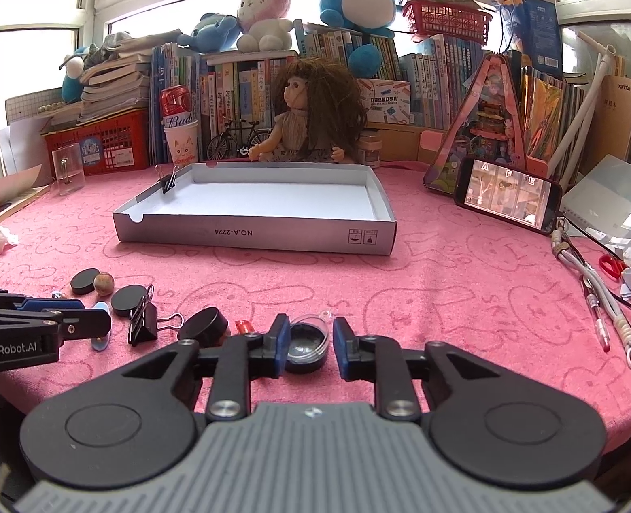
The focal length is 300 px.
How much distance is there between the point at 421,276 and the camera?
25.6cm

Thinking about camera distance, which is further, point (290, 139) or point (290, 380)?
point (290, 139)

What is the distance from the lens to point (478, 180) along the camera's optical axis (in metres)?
0.396

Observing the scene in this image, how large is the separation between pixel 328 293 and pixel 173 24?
95.3cm

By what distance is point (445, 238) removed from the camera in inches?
12.72

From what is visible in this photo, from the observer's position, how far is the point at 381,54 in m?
0.562

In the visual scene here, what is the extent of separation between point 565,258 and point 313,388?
33.0 cm

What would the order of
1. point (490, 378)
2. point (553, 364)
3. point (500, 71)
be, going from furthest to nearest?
point (500, 71), point (553, 364), point (490, 378)

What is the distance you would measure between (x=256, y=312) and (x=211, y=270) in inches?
2.76

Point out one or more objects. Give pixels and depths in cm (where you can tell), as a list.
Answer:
- propped phone (508,194): 37.0 cm
- pen (598,320)
- small round jar (308,350): 17.1 cm

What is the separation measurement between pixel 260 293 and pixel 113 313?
12.4 cm

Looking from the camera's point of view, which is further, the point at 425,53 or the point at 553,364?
the point at 425,53

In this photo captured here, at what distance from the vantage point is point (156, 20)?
2.063 ft

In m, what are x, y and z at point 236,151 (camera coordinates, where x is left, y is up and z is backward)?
(0.179, 0.238, -0.640)

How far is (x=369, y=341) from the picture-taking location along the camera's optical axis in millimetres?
91

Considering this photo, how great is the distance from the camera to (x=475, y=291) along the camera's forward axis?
9.28 inches

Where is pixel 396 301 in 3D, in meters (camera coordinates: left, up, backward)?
(-0.063, -0.035, -0.227)

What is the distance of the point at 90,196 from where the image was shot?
1.484ft
